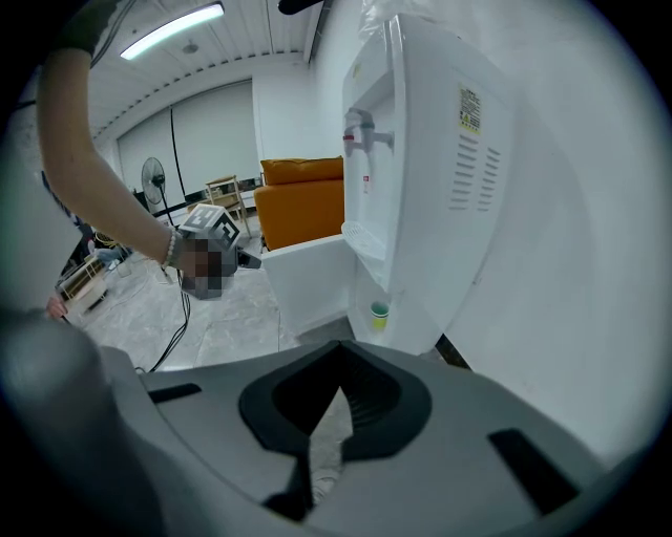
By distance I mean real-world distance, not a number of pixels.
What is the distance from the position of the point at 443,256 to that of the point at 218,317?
0.968 metres

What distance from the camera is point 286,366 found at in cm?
6.9

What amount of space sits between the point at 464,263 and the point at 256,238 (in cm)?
173.4

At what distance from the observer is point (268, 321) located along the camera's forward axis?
2.230 ft

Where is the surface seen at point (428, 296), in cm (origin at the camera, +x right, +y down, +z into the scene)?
(18.9, 7.3, 32.0)

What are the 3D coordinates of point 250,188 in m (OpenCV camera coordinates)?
(-1.735, -1.410, 2.587)

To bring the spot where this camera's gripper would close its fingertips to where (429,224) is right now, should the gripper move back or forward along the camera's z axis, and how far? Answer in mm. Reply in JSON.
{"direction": "forward", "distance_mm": 114}

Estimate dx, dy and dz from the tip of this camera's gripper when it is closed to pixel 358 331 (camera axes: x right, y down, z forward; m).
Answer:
(0.068, 0.212, 0.473)

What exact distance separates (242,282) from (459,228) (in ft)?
3.645

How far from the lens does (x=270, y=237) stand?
0.902 metres

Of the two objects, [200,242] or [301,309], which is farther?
[301,309]

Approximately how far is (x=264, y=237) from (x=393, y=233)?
0.932 metres

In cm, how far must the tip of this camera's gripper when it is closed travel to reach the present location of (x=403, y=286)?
20.6

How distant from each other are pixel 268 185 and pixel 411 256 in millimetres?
870

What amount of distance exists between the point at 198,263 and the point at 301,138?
2.925 meters

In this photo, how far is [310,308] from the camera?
600mm

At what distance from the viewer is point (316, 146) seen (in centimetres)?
232.1

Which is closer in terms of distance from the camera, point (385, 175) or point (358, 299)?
point (385, 175)

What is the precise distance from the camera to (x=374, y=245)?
12.68 inches

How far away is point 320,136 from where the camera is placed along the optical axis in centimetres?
201.4

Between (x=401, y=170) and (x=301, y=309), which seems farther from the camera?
(x=301, y=309)

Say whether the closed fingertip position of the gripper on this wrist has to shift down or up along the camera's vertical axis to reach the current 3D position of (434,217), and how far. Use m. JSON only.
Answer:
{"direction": "up", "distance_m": 0.121}

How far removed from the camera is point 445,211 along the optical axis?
216mm

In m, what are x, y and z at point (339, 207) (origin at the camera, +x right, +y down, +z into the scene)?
(-0.018, -0.335, 0.921)

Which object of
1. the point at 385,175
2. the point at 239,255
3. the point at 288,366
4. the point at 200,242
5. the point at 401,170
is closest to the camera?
the point at 288,366

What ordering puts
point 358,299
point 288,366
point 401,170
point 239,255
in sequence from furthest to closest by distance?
point 358,299, point 239,255, point 401,170, point 288,366

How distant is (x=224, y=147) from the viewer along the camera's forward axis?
6.759ft
